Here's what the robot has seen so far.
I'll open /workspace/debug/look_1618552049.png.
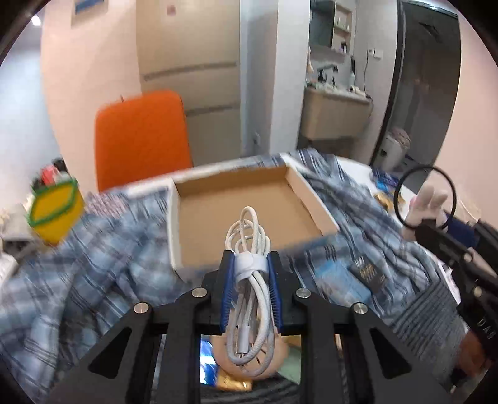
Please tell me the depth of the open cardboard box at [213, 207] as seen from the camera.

That's 34.1 cm.

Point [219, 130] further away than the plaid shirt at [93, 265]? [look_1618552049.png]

yes

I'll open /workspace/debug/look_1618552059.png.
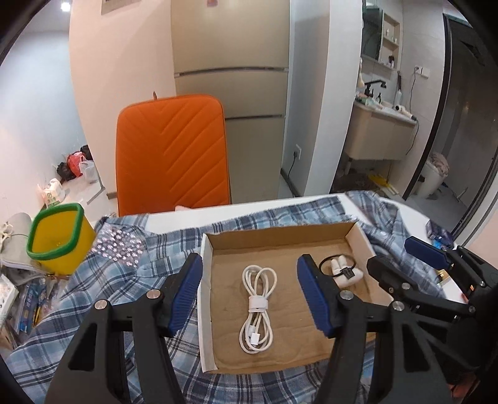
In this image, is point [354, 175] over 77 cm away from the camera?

yes

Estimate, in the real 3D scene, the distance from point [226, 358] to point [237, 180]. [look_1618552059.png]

Estimated: 97.2 cm.

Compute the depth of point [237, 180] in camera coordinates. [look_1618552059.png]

The camera is 108.3 cm from point [237, 180].

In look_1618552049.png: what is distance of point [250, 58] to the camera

Approximately 113.0 cm.

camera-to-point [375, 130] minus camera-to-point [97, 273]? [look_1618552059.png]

It's 85.2 cm farther away.

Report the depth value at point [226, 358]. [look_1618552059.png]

Point [226, 358] sits about 17.1 cm away.

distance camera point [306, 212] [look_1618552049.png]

Looks like 34.2 cm.

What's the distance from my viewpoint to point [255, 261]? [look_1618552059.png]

27.0 cm or so.

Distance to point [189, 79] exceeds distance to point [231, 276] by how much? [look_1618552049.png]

By about 66.3 cm.

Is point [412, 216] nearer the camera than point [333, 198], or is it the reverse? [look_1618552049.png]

Point [412, 216] is nearer.

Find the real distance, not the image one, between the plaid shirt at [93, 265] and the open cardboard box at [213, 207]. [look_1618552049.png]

Somewhere around 22.9 cm.

